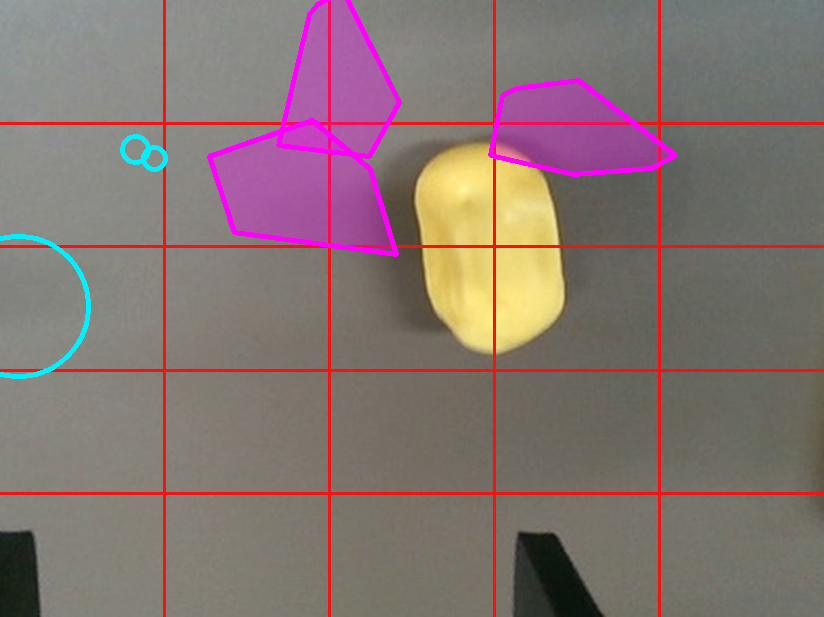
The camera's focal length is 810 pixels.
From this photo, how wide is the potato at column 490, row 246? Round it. 6 centimetres
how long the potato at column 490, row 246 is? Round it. 9 centimetres
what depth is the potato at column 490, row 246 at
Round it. 31 centimetres
